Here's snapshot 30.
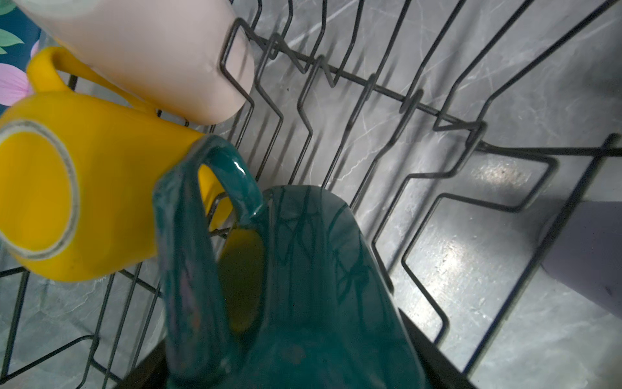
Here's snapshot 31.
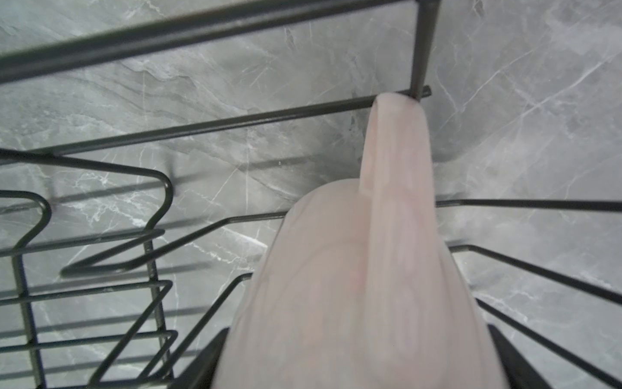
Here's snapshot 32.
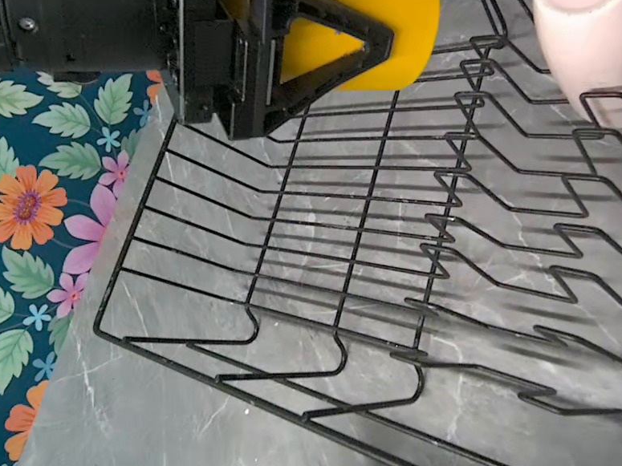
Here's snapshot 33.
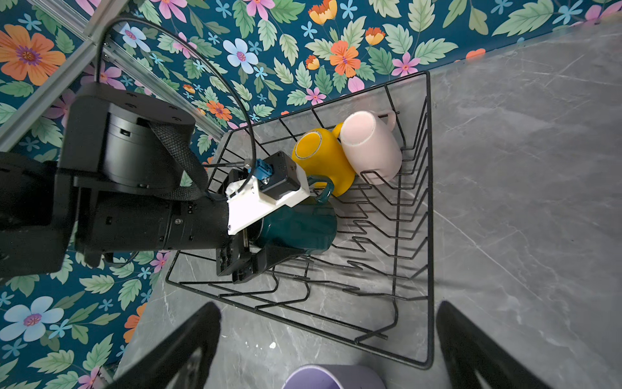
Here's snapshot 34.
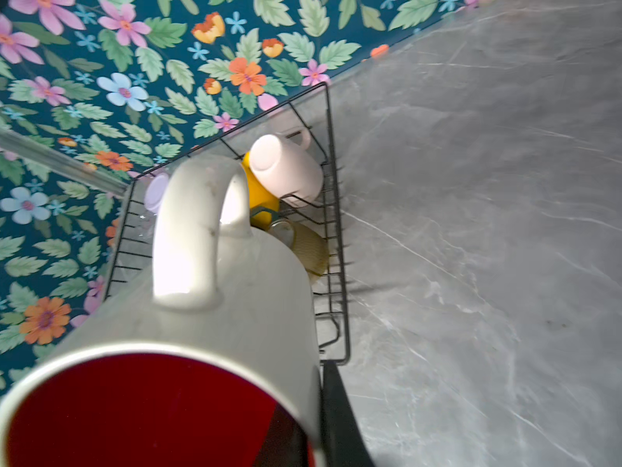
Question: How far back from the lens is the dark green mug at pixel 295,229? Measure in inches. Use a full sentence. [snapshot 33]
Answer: The range from the camera to the dark green mug at pixel 295,229 is 10.8 in.

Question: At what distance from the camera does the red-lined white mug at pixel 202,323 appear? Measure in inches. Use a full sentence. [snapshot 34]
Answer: The red-lined white mug at pixel 202,323 appears at a camera distance of 2.5 in.

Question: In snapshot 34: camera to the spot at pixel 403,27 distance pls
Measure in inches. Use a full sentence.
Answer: Along the camera's viewing axis, the spot at pixel 403,27 is 18.1 in out.

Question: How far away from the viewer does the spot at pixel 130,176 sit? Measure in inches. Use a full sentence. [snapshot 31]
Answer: Relative to the camera, the spot at pixel 130,176 sits at a depth of 7.6 in.

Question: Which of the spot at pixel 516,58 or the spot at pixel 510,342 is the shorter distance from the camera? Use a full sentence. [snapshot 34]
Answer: Looking at the spot at pixel 516,58 and the spot at pixel 510,342, what sits nearer the lens is the spot at pixel 510,342.

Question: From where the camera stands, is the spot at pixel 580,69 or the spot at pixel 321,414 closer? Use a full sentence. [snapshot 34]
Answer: Depth-wise, of the spot at pixel 580,69 and the spot at pixel 321,414, the nearer is the spot at pixel 321,414.

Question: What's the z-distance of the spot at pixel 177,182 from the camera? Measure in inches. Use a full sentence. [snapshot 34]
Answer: The range from the camera to the spot at pixel 177,182 is 2.7 in.

